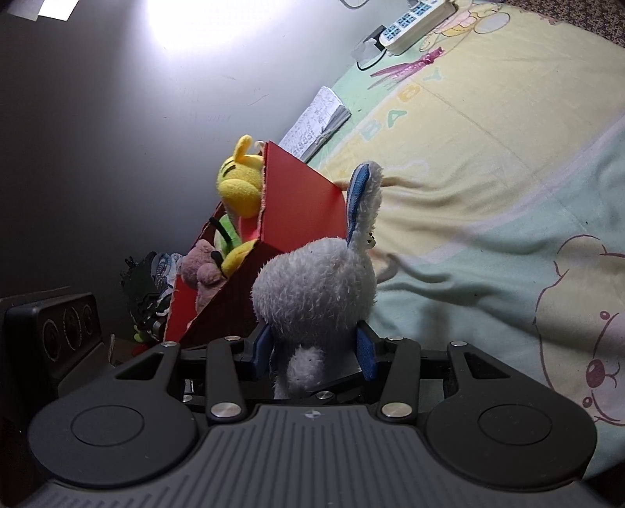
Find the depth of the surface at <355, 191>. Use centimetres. Approximately 15.6 centimetres.
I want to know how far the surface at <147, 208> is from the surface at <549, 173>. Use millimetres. Approximately 1064 millimetres.
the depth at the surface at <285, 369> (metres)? Approximately 0.125 metres.
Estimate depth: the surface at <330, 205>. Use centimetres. Approximately 36.0 centimetres.
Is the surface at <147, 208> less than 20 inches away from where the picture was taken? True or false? False.
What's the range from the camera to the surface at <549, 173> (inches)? Approximately 6.7 inches.
